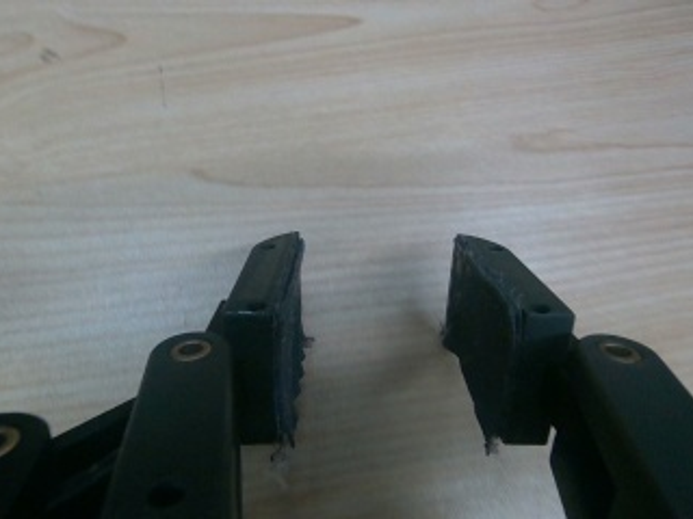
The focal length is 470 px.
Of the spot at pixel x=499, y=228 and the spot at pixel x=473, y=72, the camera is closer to the spot at pixel x=499, y=228.
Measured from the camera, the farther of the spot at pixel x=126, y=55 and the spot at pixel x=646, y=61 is the spot at pixel x=646, y=61.
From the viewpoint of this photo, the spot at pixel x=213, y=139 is 12.5 cm away.
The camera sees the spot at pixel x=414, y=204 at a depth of 12.6 cm.
